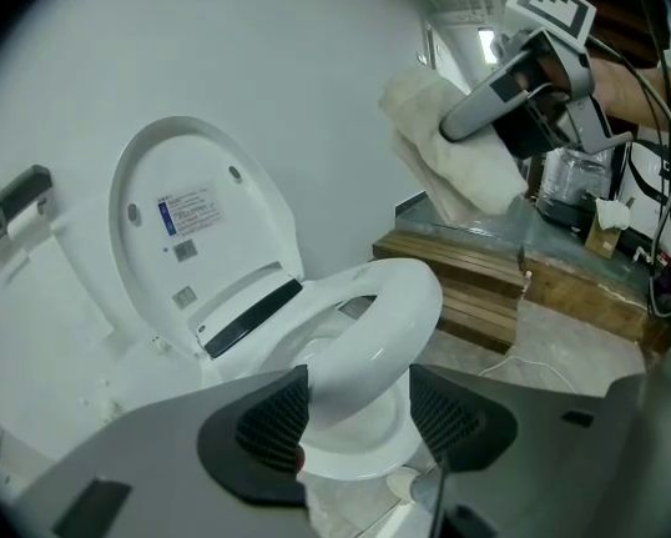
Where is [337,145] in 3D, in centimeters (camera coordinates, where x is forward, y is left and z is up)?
(86.9, 0.1, 63.0)

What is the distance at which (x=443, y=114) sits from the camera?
12.4 centimetres

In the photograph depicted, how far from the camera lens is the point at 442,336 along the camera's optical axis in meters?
0.827

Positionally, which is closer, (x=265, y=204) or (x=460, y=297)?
(x=265, y=204)

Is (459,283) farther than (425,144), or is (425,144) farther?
(459,283)

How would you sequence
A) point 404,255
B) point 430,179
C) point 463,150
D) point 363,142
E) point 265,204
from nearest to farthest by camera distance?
point 463,150 < point 430,179 < point 265,204 < point 363,142 < point 404,255

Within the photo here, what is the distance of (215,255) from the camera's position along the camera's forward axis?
17.24 inches

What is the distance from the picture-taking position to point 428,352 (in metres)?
0.778

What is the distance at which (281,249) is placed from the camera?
56.0 centimetres

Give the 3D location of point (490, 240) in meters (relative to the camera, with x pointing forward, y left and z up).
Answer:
(1.038, -1.058, 0.212)

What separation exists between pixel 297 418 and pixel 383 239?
1415 millimetres

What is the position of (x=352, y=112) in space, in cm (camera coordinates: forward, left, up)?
(86.3, -7.2, 85.3)

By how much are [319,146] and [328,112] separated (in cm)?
18.5

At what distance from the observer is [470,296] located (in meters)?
0.876

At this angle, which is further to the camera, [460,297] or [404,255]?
[404,255]

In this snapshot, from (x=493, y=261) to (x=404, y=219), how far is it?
2.506 ft

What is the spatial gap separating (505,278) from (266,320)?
1175 mm

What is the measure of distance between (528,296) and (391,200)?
120.0 centimetres

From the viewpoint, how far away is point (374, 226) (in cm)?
131.2

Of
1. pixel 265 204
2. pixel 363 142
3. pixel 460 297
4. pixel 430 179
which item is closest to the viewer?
pixel 430 179

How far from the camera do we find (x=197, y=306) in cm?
40.8

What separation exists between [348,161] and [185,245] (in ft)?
2.899

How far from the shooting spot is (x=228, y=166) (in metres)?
0.437
